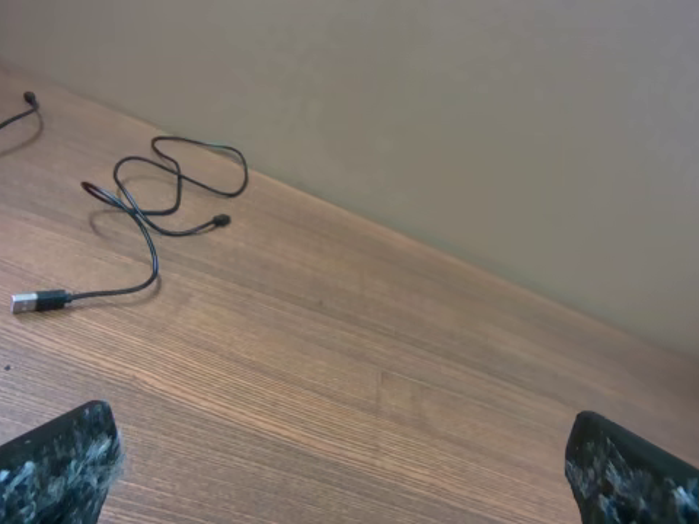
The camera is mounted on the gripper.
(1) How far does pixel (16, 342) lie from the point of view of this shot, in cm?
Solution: It's about 27.6 cm away.
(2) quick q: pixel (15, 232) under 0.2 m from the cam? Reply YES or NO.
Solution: NO
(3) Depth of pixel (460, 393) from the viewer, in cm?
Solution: Close to 41.2 cm.
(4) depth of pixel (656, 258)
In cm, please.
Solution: About 65.0 cm.
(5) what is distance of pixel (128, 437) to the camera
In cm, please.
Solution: I'd estimate 25.7 cm.
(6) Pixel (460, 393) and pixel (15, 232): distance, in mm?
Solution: Somewhere around 378 mm.
